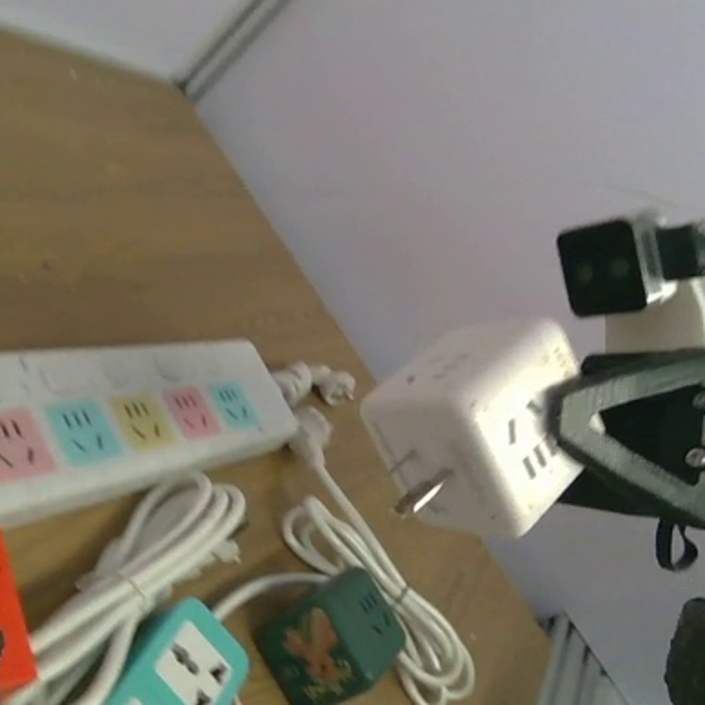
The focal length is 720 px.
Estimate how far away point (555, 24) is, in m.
0.661
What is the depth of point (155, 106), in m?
0.693
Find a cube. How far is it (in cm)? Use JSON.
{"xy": [484, 426], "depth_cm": 22.0}
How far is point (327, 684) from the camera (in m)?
0.384
